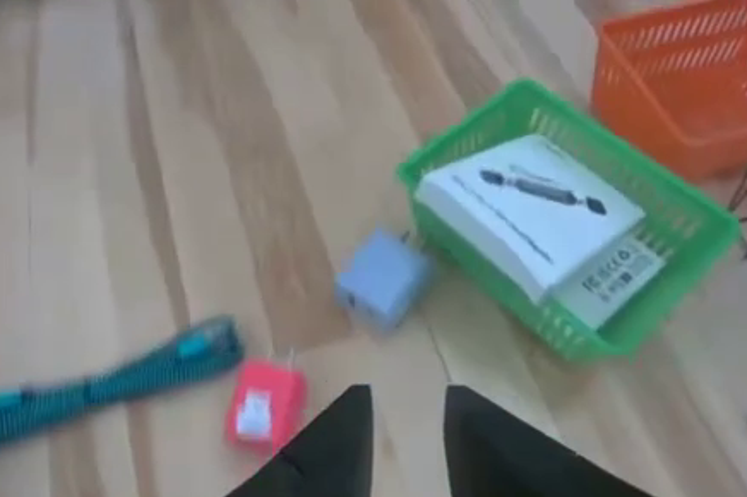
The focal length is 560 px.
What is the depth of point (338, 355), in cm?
32.0
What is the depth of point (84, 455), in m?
0.296
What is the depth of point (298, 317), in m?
0.331
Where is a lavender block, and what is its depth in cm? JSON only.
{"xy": [382, 278], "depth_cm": 31.1}
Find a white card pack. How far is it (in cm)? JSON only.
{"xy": [531, 208], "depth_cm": 28.2}
